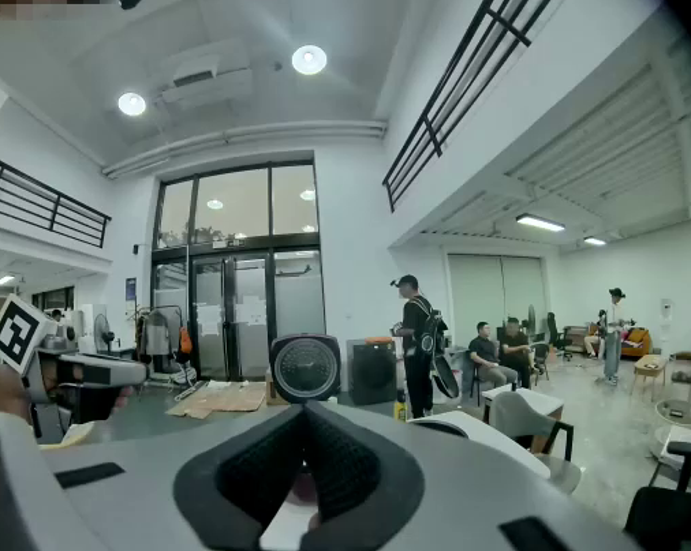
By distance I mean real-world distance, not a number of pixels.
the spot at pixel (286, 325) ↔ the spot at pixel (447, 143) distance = 3.56 m
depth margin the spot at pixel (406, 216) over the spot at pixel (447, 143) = 0.74 m
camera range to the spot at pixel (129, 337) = 2.45 m
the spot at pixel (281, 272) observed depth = 3.62 m
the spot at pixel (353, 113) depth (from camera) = 3.52 m
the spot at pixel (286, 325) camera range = 3.47 m
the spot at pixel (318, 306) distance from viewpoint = 3.61 m
